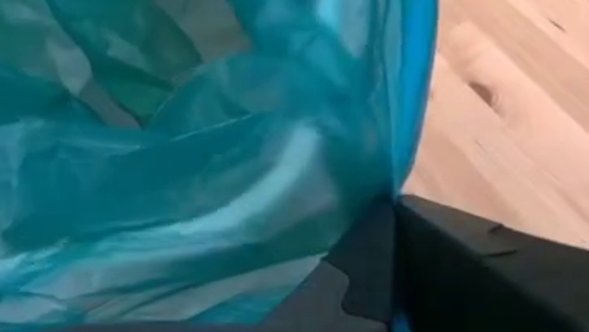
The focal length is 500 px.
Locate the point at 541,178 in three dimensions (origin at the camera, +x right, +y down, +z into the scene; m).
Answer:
(0.192, 0.010, 0.372)

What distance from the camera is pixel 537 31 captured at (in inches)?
16.69

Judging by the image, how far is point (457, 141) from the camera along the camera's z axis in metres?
0.402

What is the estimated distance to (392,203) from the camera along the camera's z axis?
0.100 meters

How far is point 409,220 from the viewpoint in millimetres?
92

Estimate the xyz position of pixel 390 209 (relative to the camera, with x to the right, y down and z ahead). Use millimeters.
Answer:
(19, 8, 97)

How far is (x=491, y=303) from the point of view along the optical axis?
0.209ft

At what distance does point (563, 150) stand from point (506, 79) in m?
0.078

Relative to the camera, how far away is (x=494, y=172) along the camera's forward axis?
383 mm

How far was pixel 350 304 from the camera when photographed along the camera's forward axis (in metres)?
0.064

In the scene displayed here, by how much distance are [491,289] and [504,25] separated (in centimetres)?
43.3

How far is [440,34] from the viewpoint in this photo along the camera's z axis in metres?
0.448

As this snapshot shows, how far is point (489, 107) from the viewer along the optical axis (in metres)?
0.406

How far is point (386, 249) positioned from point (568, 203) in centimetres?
34.1

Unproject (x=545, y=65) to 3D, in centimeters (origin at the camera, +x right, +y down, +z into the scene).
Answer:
(21.7, -8.6, 40.8)
